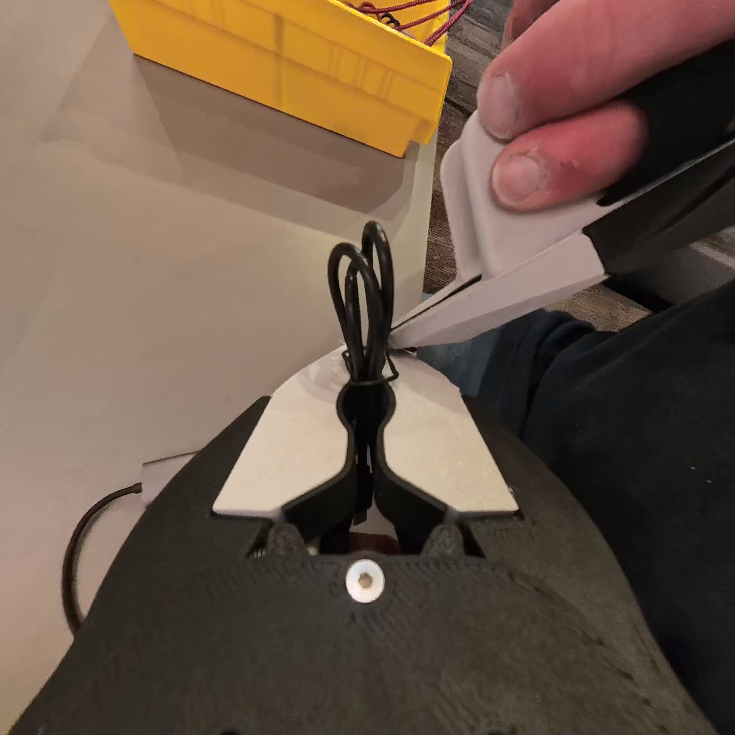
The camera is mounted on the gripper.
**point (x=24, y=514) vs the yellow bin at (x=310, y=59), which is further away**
The yellow bin at (x=310, y=59).

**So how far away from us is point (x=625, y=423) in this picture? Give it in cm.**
21.4 centimetres.

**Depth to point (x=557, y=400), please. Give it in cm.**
26.4 centimetres.

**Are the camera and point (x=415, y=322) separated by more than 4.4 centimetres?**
Yes.

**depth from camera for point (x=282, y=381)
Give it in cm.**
24.9 centimetres.

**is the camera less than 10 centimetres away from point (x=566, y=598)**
Yes.

